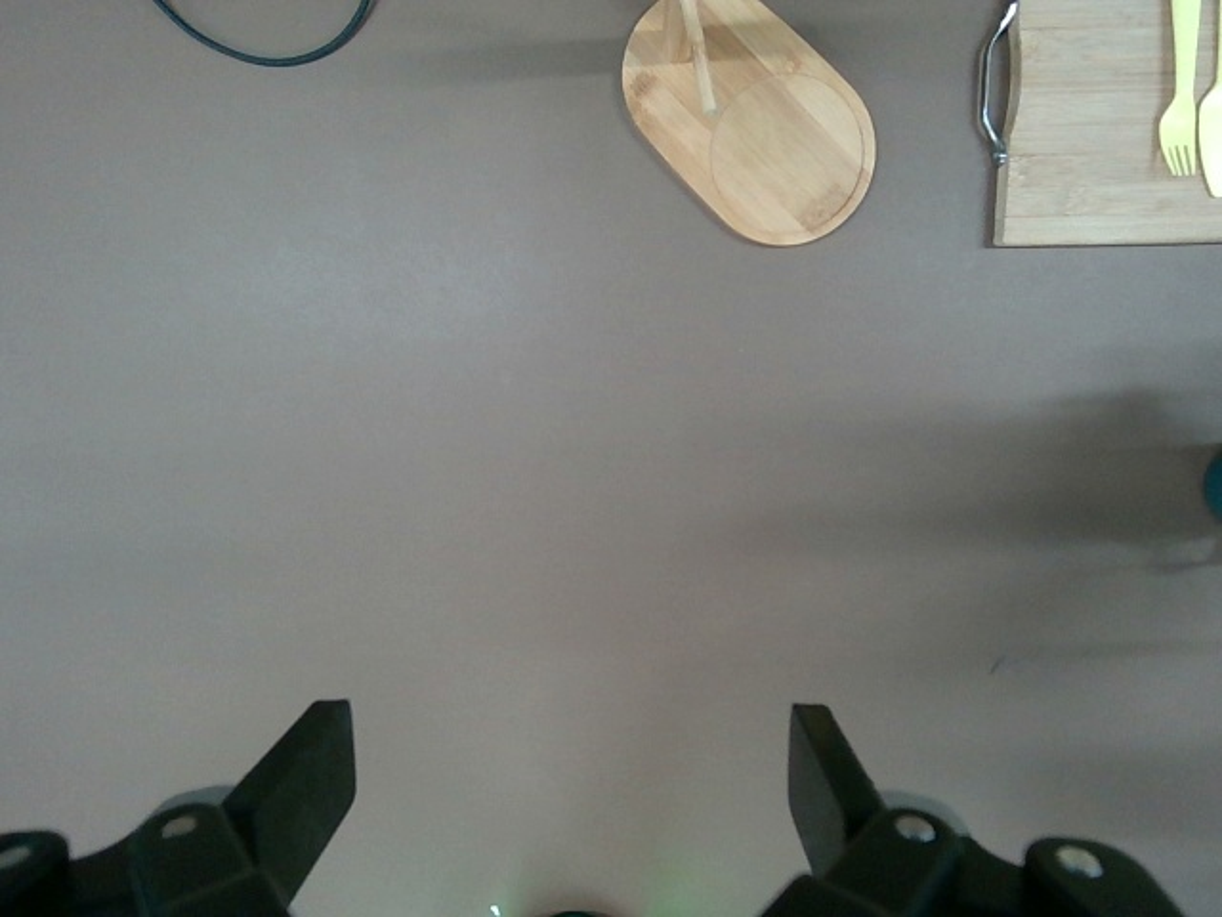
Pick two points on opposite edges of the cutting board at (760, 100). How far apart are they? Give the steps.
Physical size ≈ 13.7 cm
Opposite edges: (682, 179), (812, 49)
Size in pixels = sqrt((812 - 682)^2 + (179 - 49)^2) = 184 px
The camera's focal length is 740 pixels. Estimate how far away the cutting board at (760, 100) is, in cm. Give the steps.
Depth = focal length * physical size / size in pixels = 740 * 13.7 / 184 = 55.1 cm
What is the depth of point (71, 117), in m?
0.59
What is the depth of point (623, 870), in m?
0.69
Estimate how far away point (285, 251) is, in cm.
60.5
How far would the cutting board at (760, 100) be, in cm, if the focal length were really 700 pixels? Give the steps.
Depth = focal length * physical size / size in pixels = 700 * 13.7 / 184 = 52.1 cm
